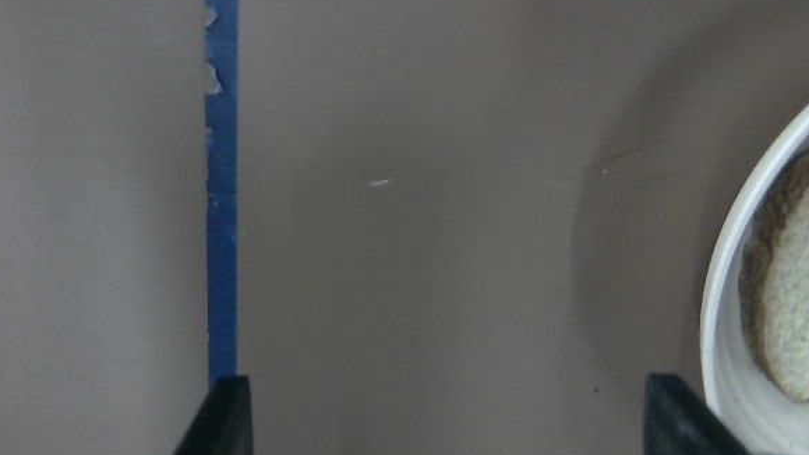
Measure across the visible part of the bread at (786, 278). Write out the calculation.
Physical size ≈ 6.9 cm
Edge pixels: (786, 165), (786, 394)
Size in the image = 394 − 165 = 229 px
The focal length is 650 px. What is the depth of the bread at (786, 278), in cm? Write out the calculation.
Depth = focal length × physical size ÷ size in the image = 650 × 6.9 ÷ 229 = 19.6 cm
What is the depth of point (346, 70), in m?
0.19
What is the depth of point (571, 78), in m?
0.20
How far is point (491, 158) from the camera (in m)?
0.20
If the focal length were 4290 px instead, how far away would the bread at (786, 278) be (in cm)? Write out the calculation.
Depth = focal length × physical size ÷ size in the image = 4290 × 6.9 ÷ 229 = 129.3 cm
